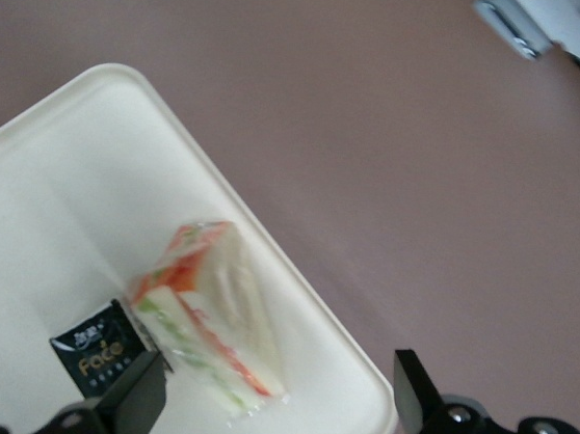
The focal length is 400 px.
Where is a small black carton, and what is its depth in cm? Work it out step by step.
Location: (100, 346)
Edge pixels: (68, 371), (134, 331)
Span in pixels = sqrt((134 - 68)^2 + (371 - 331)^2) = 77 px
True span: about 5.1 cm
Depth = focal length * true span / span in pixels = 400 * 5.1 / 77 = 26.5 cm
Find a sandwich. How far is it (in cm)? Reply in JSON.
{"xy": [215, 310], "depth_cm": 25.2}
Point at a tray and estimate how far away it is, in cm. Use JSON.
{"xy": [64, 195], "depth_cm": 31.4}
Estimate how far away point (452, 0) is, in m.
0.368
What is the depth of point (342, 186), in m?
0.339
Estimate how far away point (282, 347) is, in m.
0.318
